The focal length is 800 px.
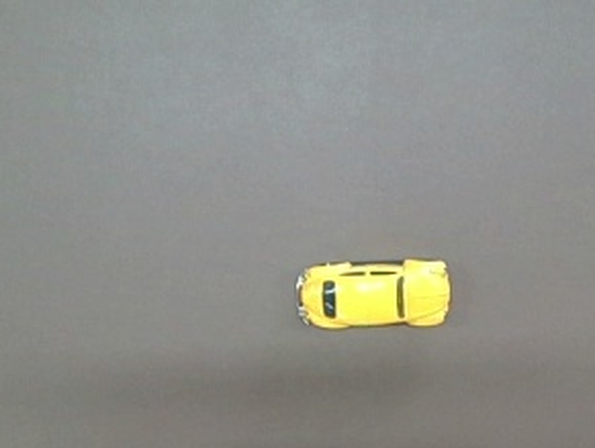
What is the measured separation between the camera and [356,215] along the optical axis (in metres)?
0.576

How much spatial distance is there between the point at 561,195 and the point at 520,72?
0.091m

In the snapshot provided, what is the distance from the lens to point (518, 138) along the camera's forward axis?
56.9 centimetres

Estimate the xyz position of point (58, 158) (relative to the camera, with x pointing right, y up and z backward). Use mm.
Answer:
(-167, 44, -581)

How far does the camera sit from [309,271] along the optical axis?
1.867ft

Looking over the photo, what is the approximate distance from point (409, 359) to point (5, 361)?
0.981 ft

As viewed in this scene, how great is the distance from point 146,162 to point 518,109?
10.46 inches

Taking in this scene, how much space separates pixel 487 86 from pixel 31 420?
16.24 inches

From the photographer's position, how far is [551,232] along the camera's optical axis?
0.571 meters

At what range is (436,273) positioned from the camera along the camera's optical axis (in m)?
0.558

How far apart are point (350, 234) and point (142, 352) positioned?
0.176 m

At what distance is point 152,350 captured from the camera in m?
0.586

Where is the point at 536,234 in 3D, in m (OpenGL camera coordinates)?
(0.175, -0.008, -0.572)

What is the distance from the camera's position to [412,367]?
1.902 ft

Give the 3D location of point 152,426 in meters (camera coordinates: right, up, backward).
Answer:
(-0.109, -0.152, -0.589)

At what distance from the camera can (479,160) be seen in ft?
1.872

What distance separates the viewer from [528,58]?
0.566 m

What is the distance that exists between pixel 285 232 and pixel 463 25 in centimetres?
19.0
